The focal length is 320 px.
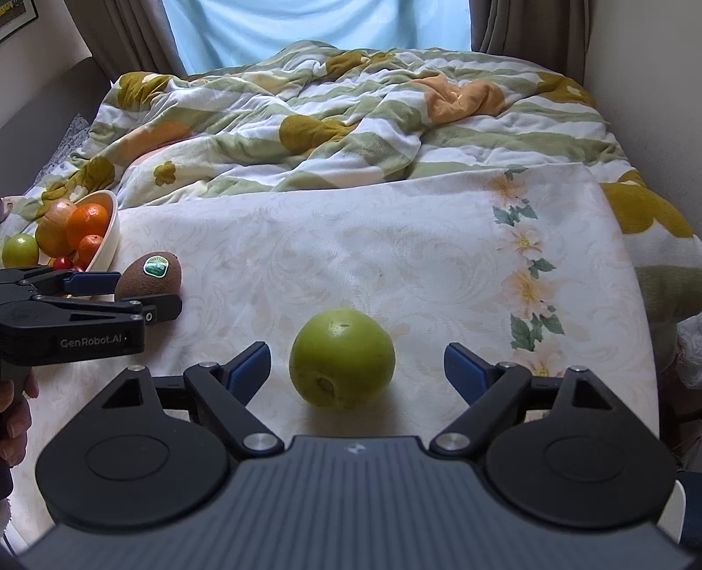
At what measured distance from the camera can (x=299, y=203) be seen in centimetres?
27.4

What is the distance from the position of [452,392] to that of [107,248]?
0.31 m

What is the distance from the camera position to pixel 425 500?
1.68 inches

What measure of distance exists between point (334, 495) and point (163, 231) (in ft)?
1.00

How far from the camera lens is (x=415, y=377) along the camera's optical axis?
0.17 m

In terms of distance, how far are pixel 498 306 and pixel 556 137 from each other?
56.0 centimetres

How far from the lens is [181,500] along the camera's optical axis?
1.46 inches

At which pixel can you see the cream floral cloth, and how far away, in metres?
(395, 262), 0.217 metres

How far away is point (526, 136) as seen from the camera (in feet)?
1.85

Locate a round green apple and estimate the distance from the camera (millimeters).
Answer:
(342,358), 135 millimeters

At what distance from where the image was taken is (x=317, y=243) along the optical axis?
0.24 meters

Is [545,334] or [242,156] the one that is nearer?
[545,334]

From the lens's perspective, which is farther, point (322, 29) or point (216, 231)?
point (322, 29)

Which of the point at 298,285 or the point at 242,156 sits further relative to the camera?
the point at 242,156

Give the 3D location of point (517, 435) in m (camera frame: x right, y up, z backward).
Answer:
(0.033, -0.034, -0.055)

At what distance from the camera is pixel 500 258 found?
0.21 meters

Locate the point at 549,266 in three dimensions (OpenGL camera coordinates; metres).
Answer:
(0.132, 0.002, -0.195)

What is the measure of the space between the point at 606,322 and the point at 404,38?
52.93 inches

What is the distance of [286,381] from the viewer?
180mm
